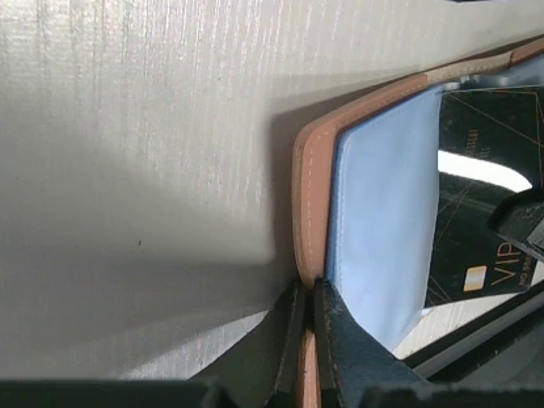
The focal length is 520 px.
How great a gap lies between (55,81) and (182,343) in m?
0.069

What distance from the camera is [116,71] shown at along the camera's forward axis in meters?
0.095

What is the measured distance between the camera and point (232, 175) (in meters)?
0.120

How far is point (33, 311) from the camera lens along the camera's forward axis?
0.101 meters

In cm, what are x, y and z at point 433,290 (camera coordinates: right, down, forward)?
(6.1, 3.3, 19.0)

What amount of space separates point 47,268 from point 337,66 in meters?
0.080

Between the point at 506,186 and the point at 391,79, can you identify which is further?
the point at 506,186

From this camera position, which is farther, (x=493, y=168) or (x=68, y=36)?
(x=493, y=168)

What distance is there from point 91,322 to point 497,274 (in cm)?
15.8

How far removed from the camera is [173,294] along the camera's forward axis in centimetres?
12.2

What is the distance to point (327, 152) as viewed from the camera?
127mm

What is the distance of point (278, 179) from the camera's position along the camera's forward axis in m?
0.130

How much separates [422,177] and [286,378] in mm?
100

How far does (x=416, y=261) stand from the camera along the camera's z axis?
17.4cm

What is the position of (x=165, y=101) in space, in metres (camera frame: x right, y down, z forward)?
(-0.020, -0.020, 0.103)

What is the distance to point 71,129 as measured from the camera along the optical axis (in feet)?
0.307

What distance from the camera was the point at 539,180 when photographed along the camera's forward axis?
0.188 meters

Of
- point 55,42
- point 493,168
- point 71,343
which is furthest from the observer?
point 493,168

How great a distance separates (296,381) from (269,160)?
62 mm

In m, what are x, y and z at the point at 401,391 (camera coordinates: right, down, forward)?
(0.008, 0.012, 0.032)

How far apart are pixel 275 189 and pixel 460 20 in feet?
0.264

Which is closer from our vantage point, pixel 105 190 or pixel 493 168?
pixel 105 190

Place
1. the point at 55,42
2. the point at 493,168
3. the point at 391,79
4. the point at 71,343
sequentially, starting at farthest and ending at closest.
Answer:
the point at 493,168 → the point at 391,79 → the point at 71,343 → the point at 55,42
